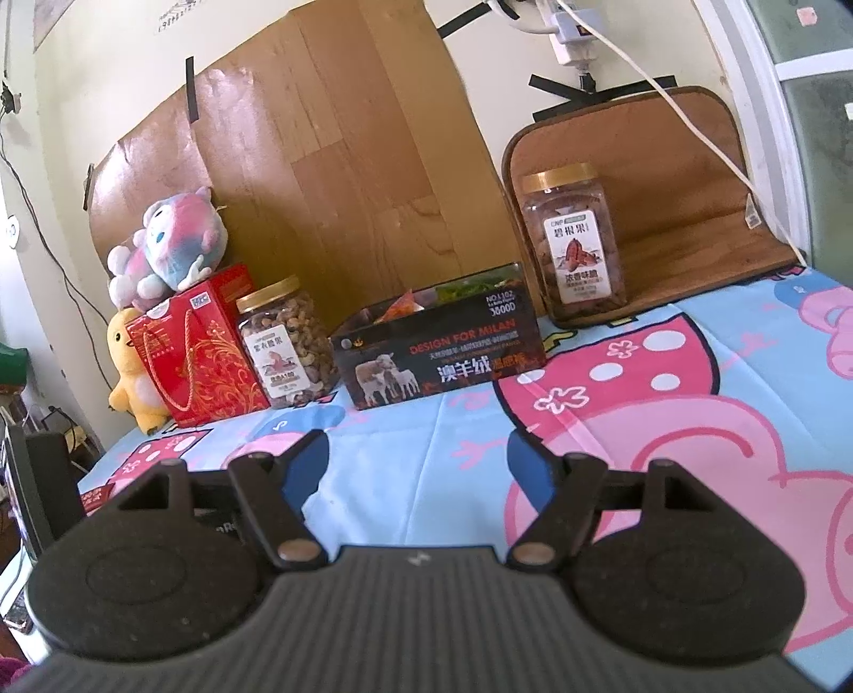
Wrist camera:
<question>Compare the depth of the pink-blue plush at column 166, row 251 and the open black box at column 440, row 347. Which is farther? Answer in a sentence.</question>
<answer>It's the pink-blue plush.</answer>
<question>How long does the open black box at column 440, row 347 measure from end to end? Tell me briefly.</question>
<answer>Around 197 mm long.</answer>
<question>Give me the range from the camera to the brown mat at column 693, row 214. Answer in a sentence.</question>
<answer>It's about 430 mm away.</answer>
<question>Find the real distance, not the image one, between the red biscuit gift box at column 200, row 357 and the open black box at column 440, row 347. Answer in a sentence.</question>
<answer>They're about 351 mm apart.</answer>
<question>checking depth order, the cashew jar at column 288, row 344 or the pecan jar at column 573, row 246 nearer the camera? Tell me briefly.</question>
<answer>Looks like the pecan jar.</answer>
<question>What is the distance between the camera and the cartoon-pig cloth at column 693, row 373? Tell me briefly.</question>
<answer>242 mm from the camera.</answer>
